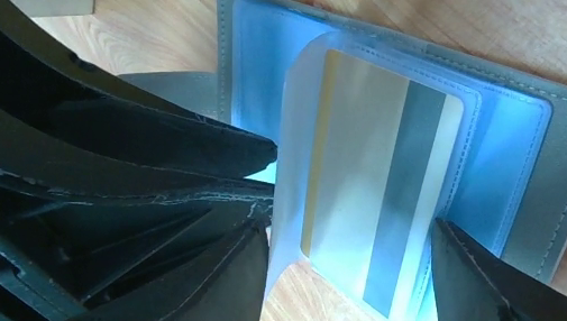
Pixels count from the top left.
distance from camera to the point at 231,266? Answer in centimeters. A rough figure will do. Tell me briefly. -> Relative to the camera, the point at 231,266 sits at a depth of 11 cm.
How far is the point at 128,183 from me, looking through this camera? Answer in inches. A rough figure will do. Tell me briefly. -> The depth of the point at 128,183 is 6 in.
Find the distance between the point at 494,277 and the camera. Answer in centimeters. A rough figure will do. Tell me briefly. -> From the lens, the point at 494,277 is about 9 cm away.
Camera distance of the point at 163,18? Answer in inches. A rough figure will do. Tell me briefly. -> The camera sees the point at 163,18 at a depth of 10 in.
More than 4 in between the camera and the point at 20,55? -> Yes.
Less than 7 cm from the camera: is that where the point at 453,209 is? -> No.
